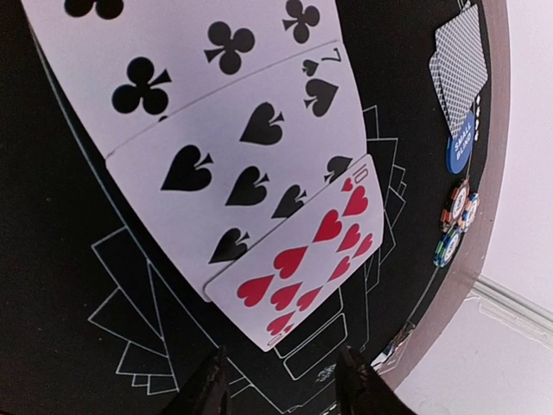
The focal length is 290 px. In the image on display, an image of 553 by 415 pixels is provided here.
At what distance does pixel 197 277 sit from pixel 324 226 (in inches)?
2.14

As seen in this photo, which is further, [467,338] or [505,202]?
[467,338]

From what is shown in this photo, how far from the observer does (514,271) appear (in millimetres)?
439

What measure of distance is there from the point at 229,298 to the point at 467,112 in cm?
19.1

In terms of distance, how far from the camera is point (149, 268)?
0.263 feet

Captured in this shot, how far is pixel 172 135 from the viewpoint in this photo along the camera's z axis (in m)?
0.070

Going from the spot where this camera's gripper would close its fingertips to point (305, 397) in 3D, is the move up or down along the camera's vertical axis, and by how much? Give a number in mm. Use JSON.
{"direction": "down", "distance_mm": 86}

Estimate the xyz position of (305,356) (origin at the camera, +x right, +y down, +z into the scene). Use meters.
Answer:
(0.014, 0.088, 0.155)

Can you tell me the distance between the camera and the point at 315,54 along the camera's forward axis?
0.087 m

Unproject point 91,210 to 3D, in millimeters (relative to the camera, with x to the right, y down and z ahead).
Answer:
(-48, 1, 64)

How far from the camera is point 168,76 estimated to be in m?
0.064

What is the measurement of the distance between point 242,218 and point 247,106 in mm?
35

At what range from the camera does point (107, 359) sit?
80 mm

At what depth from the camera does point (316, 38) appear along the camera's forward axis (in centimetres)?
8.4

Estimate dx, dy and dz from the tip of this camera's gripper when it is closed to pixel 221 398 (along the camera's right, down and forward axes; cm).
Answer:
(-2.1, 0.8, -1.2)

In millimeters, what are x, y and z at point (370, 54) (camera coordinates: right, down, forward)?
(35, -60, 102)

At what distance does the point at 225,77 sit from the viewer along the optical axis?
0.238 ft

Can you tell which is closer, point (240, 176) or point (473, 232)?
point (240, 176)

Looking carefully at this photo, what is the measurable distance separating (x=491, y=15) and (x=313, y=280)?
270 millimetres

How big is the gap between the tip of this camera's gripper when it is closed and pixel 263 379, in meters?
0.063

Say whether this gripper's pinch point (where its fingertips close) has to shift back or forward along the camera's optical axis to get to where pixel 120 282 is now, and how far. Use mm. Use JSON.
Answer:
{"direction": "back", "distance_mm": 17}

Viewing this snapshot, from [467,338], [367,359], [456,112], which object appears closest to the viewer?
[456,112]

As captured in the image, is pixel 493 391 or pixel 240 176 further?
pixel 493 391

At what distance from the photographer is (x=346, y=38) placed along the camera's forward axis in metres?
0.092

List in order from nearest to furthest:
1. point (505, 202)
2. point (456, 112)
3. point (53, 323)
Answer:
point (53, 323) → point (456, 112) → point (505, 202)

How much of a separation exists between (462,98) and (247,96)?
15.8 cm

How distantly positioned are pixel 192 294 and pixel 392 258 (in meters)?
0.130
